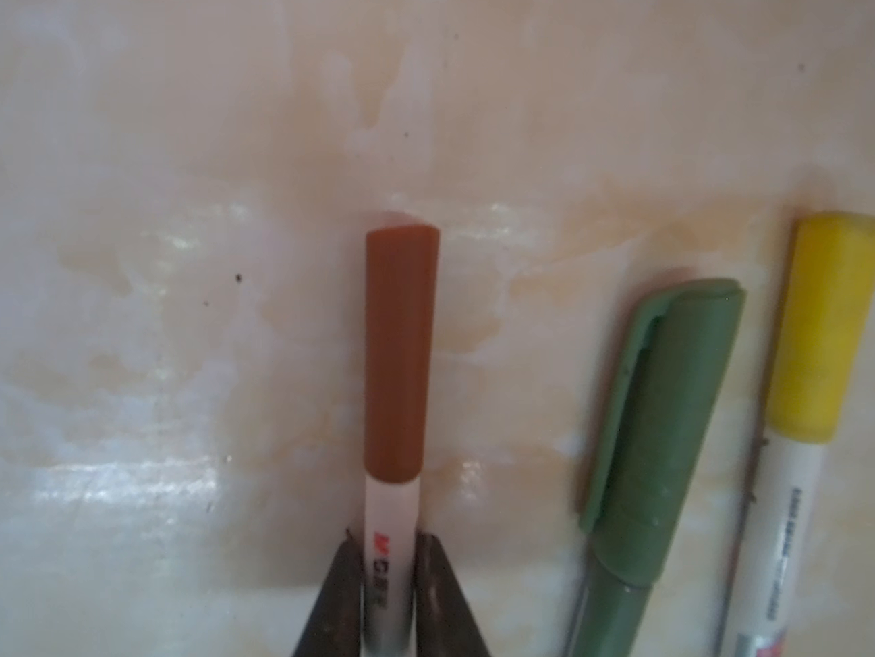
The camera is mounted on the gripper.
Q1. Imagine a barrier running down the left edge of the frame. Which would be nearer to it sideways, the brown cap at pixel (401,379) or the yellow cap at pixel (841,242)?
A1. The brown cap.

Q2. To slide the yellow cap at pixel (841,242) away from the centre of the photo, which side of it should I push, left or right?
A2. Left.

